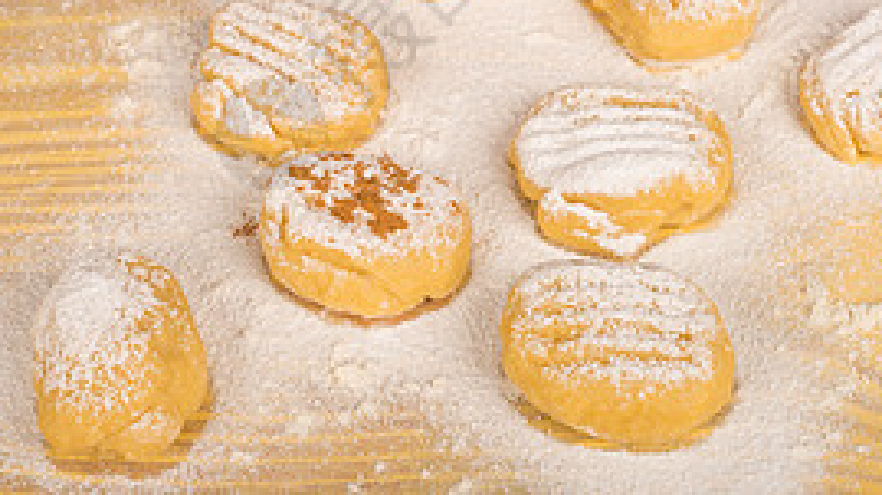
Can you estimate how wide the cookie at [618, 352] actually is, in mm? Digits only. 57
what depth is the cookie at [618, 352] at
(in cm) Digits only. 50.7
